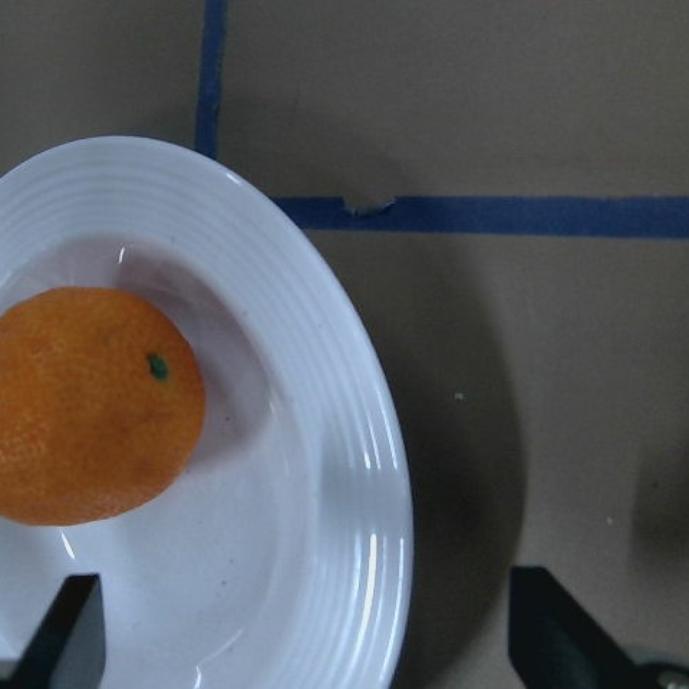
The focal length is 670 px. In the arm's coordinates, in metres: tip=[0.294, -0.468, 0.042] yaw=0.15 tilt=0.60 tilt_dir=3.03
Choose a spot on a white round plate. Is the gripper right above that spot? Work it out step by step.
White round plate: at (264, 574)
Where the gripper would land: (329, 569)
Offset right in the image ~ -0.032 m
Offset up in the image ~ -0.011 m
Image right, in the arm's axes = (cos(yaw), sin(yaw)) = (cos(0.15), sin(0.15)) = (0.989, 0.149)
Image up, in the arm's axes = (-sin(yaw), cos(yaw)) = (-0.149, 0.989)
Move = offset right * image right + offset up * image up = -0.032 * (0.989, 0.149) + (-0.011) * (-0.149, 0.989) = (-0.030, -0.016) m
Target = tip + move = (0.294, -0.468) + (-0.030, -0.016) = (0.264, -0.484) m
Length of the move = sqrt((-0.030)**2 + (-0.016)**2) = 0.034 m
Lined up (within 0.02 m)? 0.034 >= 0.02, so no
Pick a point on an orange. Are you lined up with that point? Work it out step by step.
Orange: at (75, 408)
Where the gripper would land: (329, 569)
Offset right in the image ~ -0.055 m
Offset up in the image ~ 0.043 m
Image right, in the arm's axes = (cos(yaw), sin(yaw)) = (cos(0.15), sin(0.15)) = (0.989, 0.149)
Image up, in the arm's axes = (-sin(yaw), cos(yaw)) = (-0.149, 0.989)
Move = offset right * image right + offset up * image up = -0.055 * (0.989, 0.149) + 0.043 * (-0.149, 0.989) = (-0.061, 0.034) m
Target = tip + move = (0.294, -0.468) + (-0.061, 0.034) = (0.233, -0.434) m
Length of the move = sqrt((-0.061)**2 + 0.034**2) = 0.070 m
Lined up (within 0.02 m)? 0.070 >= 0.02, so no
